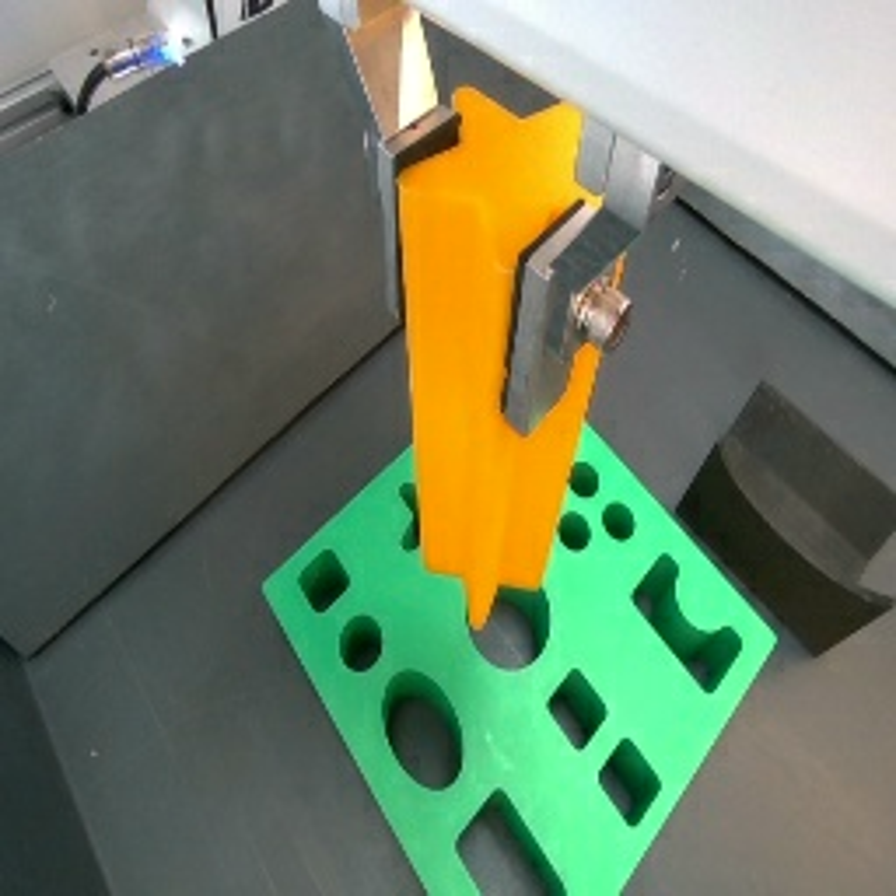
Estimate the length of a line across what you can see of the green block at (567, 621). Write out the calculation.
Real size ≈ 22.6 cm
Edge pixels: (376, 789), (677, 526)
Apparent size = √((677 − 376)² + (789 − 526)²) = 400 px
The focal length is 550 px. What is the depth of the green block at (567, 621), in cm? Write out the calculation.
Distance = focal length × real size ÷ apparent size = 550 × 22.6 ÷ 400 = 31.1 cm
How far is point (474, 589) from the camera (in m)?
0.210
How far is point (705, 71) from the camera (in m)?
0.069
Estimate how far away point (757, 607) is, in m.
0.392
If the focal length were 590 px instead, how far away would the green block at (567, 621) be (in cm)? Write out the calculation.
Distance = focal length × real size ÷ apparent size = 590 × 22.6 ÷ 400 = 33.3 cm
